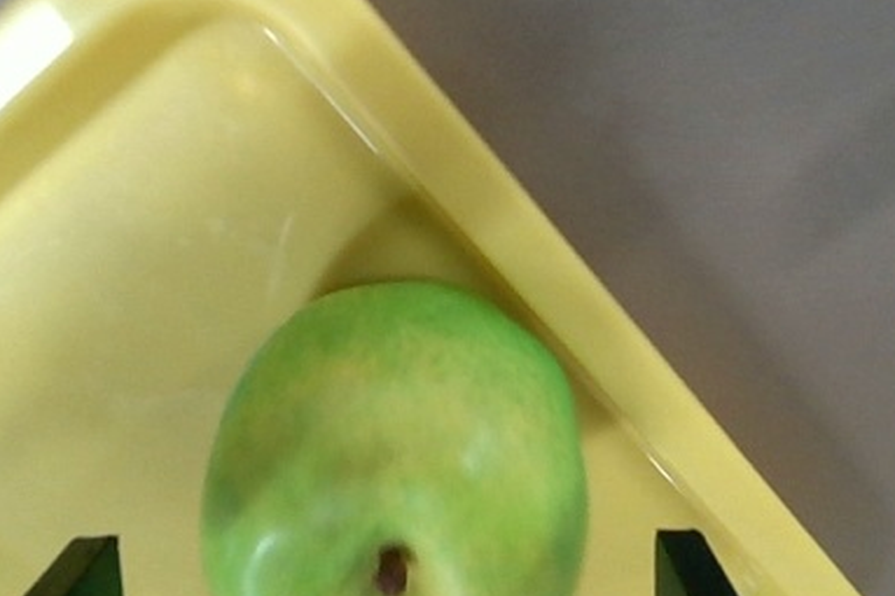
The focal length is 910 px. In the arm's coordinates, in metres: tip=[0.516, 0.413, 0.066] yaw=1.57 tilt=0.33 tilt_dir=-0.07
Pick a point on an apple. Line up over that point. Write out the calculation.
Apple: at (393, 489)
Where the gripper would land: (389, 550)
Offset right in the picture ~ 0.001 m
Offset up in the picture ~ 0.015 m
Picture right, in the arm's axes = (cos(yaw), sin(yaw)) = (cos(1.57), sin(1.57)) = (0.001, 1.000)
Picture up, in the arm's axes = (-sin(yaw), cos(yaw)) = (-1.000, 0.001)
Move = offset right * picture right + offset up * picture up = 0.001 * (0.001, 1.000) + 0.015 * (-1.000, 0.001) = (-0.015, 0.001) m
New position = tip + move = (0.516, 0.413) + (-0.015, 0.001) = (0.501, 0.414) m
Distance to move = sqrt((-0.015)**2 + 0.001**2) = 0.015 m
Lined up to begin with (within 0.02 m)? 0.015 < 0.02, so yes
